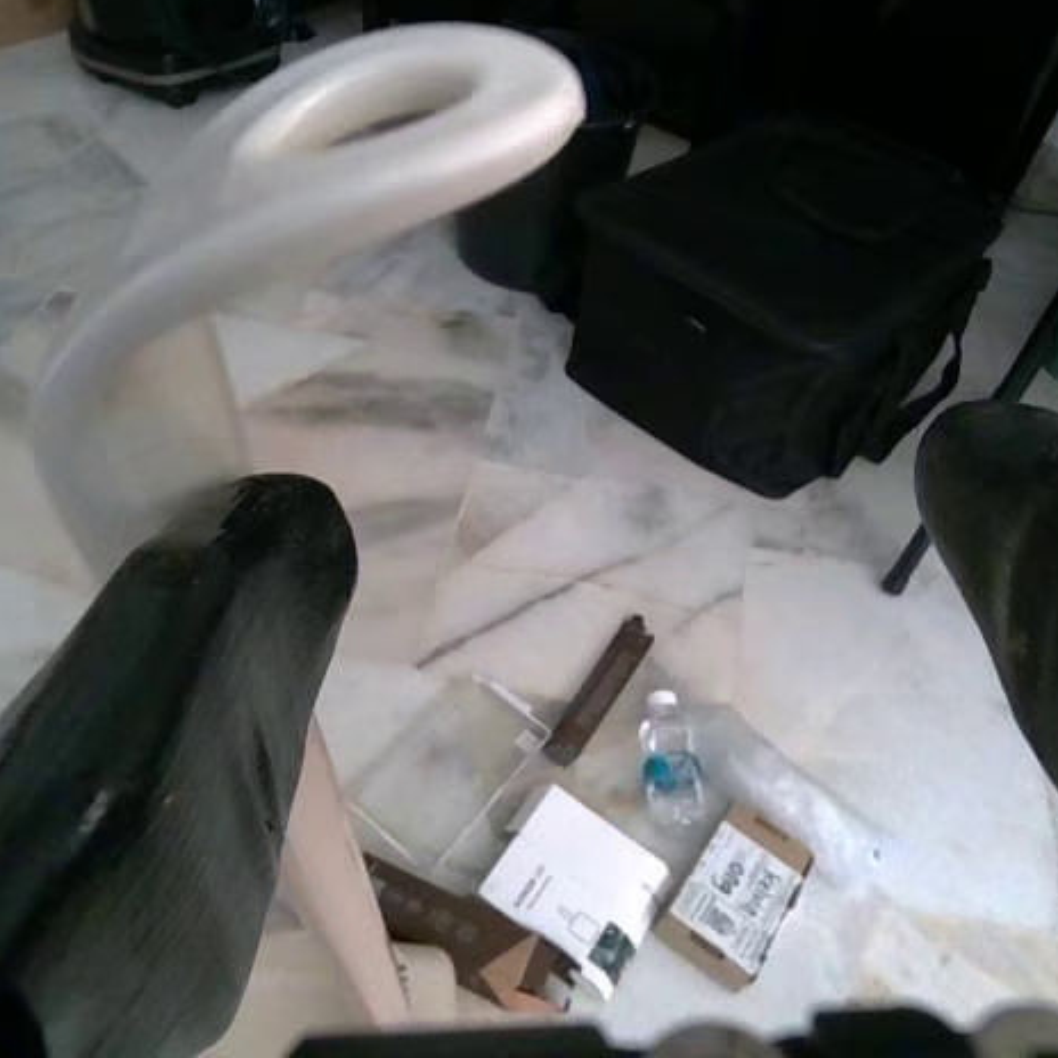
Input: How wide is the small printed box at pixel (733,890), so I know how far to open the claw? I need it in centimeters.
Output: 8.1 centimetres
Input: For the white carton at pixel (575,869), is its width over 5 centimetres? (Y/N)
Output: Y
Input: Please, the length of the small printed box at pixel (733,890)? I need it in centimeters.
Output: 12.7 centimetres
